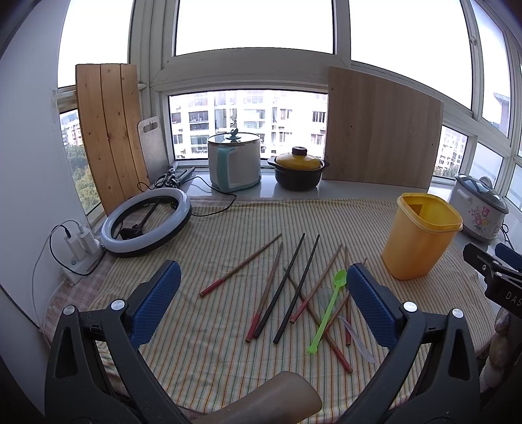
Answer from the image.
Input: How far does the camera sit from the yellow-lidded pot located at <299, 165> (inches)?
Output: Roughly 22.8 in.
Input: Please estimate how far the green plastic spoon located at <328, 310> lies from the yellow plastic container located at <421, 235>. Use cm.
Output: Somewhere around 19.1 cm.
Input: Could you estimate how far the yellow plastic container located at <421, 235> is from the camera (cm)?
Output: Close to 24.4 cm.
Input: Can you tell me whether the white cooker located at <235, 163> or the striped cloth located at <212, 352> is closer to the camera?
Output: It's the striped cloth.
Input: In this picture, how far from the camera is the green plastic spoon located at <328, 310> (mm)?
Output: 264 mm.
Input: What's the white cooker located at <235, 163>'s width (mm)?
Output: I'd say 159 mm.
